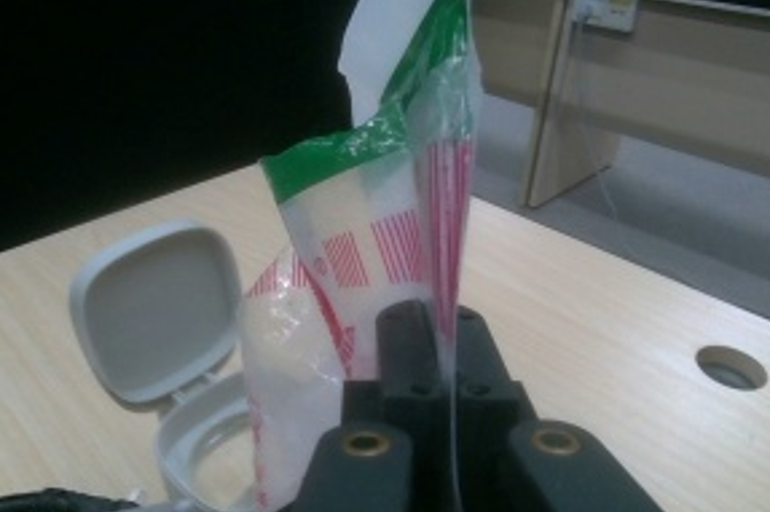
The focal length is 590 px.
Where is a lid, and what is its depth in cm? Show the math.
Position in the image: (154, 288)
Edges: (85, 348), (236, 272)
Span in pixels = sqrt((236 - 85)^2 + (348 - 272)^2) = 169 px
True span: about 7.4 cm
Depth = focal length * true span / span in pixels = 590 * 7.4 / 169 = 25.8 cm
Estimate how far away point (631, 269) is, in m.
0.55
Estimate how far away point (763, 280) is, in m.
1.70
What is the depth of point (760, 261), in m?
1.77
